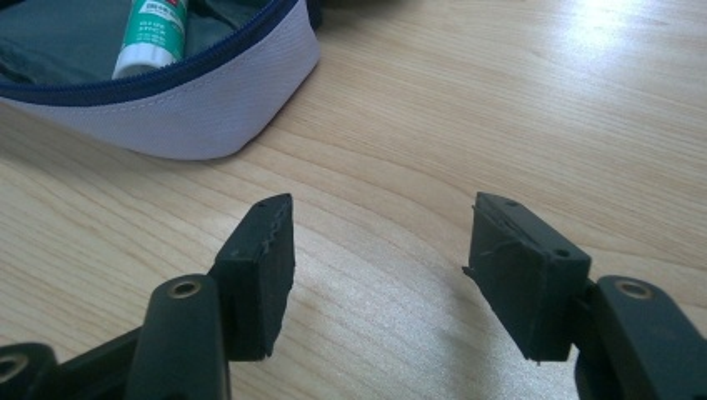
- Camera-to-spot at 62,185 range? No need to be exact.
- around 0.15 metres
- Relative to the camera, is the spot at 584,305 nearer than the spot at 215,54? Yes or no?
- yes
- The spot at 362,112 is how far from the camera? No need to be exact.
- around 0.16 metres
